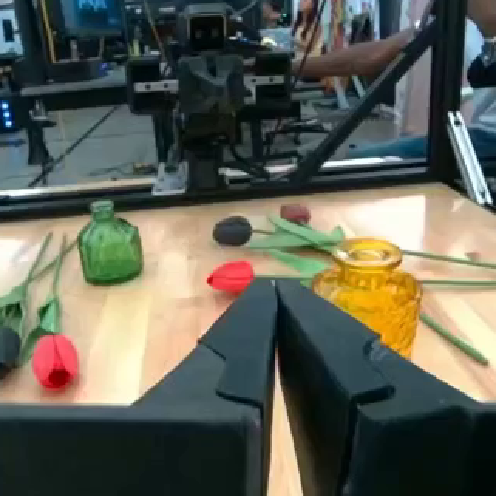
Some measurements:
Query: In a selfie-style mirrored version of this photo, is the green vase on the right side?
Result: Yes
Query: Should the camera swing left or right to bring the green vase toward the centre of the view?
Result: Left
